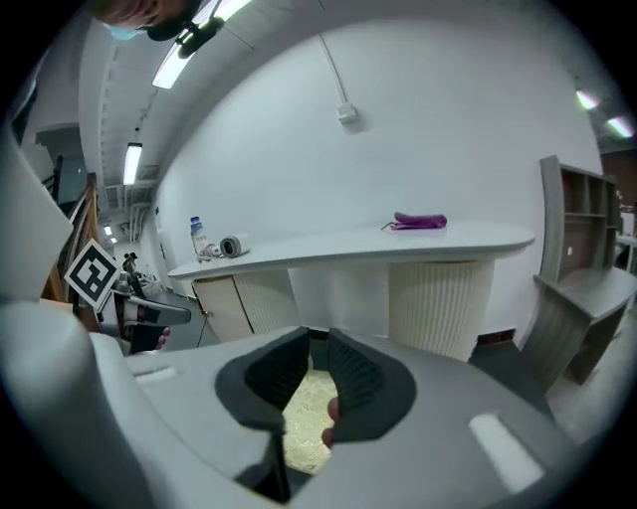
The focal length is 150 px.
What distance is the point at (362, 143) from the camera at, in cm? 63.3cm
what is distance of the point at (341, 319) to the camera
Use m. 0.889m
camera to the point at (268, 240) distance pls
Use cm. 101.2cm
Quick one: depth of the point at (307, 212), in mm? 846mm
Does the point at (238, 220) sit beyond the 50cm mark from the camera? yep
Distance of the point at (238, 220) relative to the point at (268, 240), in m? 0.344m
